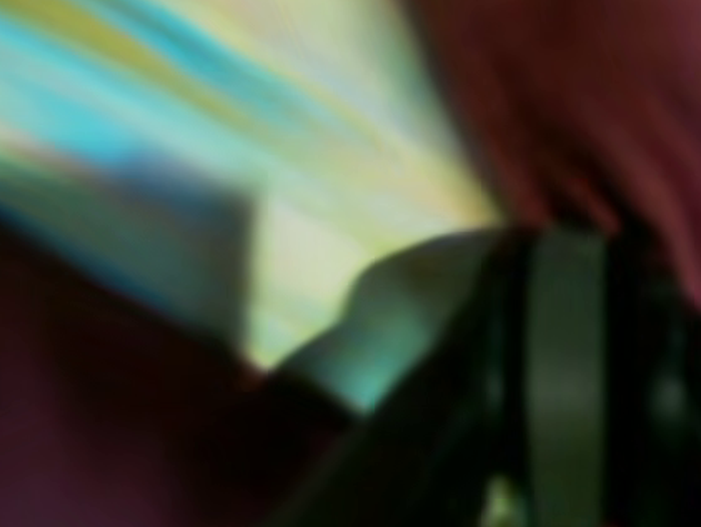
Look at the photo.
(1) How far from the camera would you say the spot at column 618, row 185 is? Reply in plain English.
Solution: The spot at column 618, row 185 sits about 12.4 cm away.
(2) What distance is the spot at column 452, row 127 from the camera at? Reply in plain English.
Solution: It's roughly 12.8 cm from the lens.
(3) The spot at column 656, row 167 and the spot at column 0, row 220: distance? Reply in plain English.
Solution: approx 8.5 cm
(4) Check whether the distance from the camera to the spot at column 382, row 100 exceeds 20 cm.
Solution: no
(5) What's the length of the vector from the spot at column 618, row 185 to the spot at column 203, row 514? Reply in plain English.
Solution: Just about 7.4 cm.
(6) Compute the depth of the spot at column 656, row 167 in camera coordinates. Reply in plain English.
Solution: Estimated at 12.5 cm.
(7) In three-dimensional space, how far apart are the spot at column 610, row 167 and the spot at column 382, row 100? Reply in plain English.
Solution: Looks like 3.3 cm.
